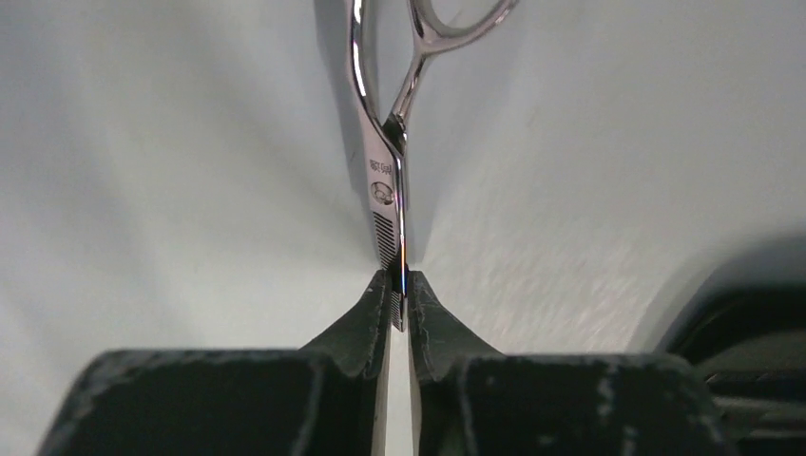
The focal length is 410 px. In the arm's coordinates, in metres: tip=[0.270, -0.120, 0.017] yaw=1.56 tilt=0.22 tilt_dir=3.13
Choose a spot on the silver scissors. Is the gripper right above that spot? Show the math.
Silver scissors: at (440, 38)
Where the gripper would land: (401, 265)
Error right in the picture ≈ 0.011 m
Error up in the picture ≈ 0.081 m
Picture right, in the arm's axes = (cos(yaw), sin(yaw)) = (cos(1.56), sin(1.56)) = (0.011, 1.000)
Picture up, in the arm's axes = (-sin(yaw), cos(yaw)) = (-1.000, 0.011)
Move = error right × picture right + error up × picture up = 0.011 × (0.011, 1.000) + 0.081 × (-1.000, 0.011) = (-0.081, 0.012) m
New position = tip + move = (0.270, -0.120) + (-0.081, 0.012) = (0.189, -0.108) m
Length of the move = √((-0.081)² + 0.012²) = 0.082 m
Lined up (within 0.02 m)? 0.082 ≥ 0.02, so no
